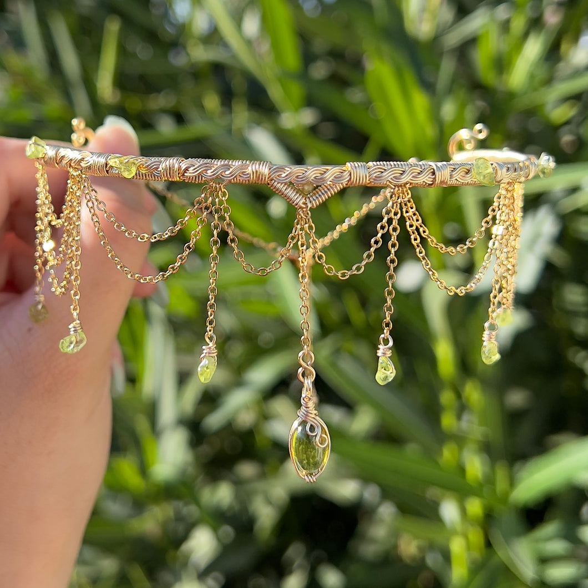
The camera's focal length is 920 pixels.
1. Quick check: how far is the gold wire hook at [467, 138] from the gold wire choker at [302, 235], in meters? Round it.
roughly 0.07 meters
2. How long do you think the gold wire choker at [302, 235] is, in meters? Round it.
It's about 0.13 meters long.
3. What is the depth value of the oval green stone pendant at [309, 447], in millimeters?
238 millimeters or so.
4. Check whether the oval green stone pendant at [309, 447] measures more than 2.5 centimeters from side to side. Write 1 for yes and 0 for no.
0
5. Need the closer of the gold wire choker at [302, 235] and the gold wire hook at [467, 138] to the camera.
The gold wire choker sits closer.
